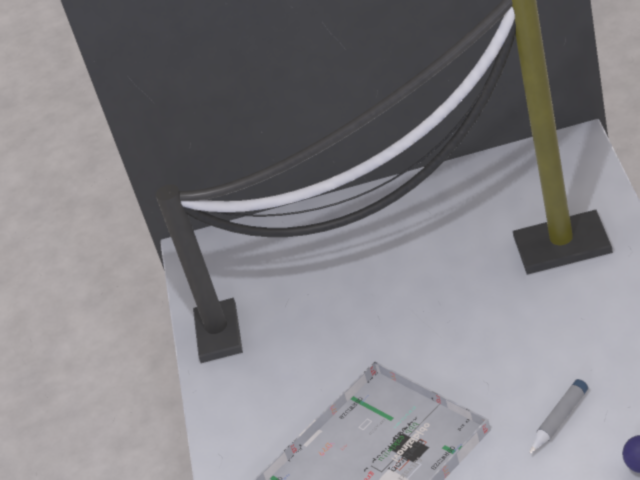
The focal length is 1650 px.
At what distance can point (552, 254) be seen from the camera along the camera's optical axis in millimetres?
2113

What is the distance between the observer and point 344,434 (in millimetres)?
1979

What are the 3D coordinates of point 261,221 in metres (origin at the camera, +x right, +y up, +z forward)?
(-0.082, 0.026, 2.309)

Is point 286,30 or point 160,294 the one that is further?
point 160,294

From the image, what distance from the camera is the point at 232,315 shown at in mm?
2158

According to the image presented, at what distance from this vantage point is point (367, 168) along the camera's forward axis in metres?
2.008

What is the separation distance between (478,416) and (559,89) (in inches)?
21.78

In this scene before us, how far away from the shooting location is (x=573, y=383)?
1.942m

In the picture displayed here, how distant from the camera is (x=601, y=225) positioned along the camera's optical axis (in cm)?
213.3

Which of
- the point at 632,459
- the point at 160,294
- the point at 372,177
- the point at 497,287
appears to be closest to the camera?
the point at 632,459

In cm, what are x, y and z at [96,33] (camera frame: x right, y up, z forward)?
(-28.4, 26.2, 209.6)

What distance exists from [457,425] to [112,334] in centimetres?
168.1

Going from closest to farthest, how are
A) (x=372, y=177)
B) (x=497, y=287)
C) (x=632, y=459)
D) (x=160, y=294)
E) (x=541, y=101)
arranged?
(x=632, y=459), (x=541, y=101), (x=497, y=287), (x=372, y=177), (x=160, y=294)

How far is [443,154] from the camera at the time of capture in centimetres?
201.2

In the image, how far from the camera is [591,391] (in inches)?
76.74

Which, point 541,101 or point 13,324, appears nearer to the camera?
point 541,101

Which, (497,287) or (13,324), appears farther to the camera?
(13,324)

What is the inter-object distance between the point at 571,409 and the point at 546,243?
0.283 metres

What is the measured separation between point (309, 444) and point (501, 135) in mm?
575

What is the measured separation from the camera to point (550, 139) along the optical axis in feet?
6.587

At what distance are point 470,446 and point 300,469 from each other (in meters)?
0.204

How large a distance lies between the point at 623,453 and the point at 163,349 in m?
1.748

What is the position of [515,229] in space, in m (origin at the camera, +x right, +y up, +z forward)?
(0.259, 0.014, 2.184)
